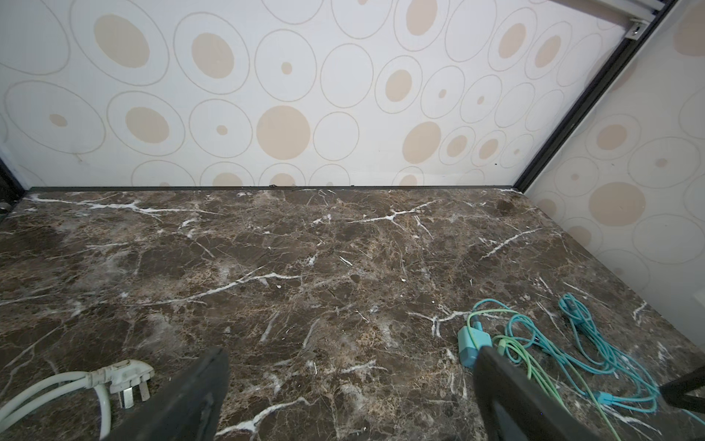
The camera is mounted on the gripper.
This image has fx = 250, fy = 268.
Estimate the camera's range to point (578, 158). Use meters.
0.696 m
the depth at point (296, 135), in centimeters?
50.5 cm
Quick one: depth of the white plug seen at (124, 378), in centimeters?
23.5 cm
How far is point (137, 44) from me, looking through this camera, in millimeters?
345 mm
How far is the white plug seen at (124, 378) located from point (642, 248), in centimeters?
97.6 cm
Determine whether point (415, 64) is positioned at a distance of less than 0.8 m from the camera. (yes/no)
yes
